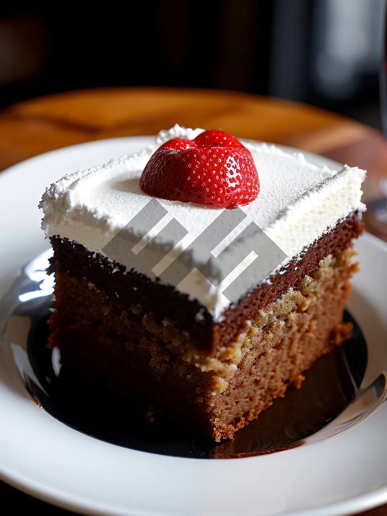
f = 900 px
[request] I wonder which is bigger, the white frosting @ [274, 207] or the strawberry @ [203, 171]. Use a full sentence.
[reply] When sizing up the white frosting @ [274, 207] and the strawberry @ [203, 171], the larger one is the white frosting.
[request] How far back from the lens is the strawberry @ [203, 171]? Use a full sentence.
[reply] Looking through the camera, the strawberry @ [203, 171] is about 0.265 m away.
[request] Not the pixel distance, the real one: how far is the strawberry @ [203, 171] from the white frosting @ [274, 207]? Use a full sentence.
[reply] In the real scene, the strawberry @ [203, 171] and the white frosting @ [274, 207] are separated by 0.024 m, point to point.
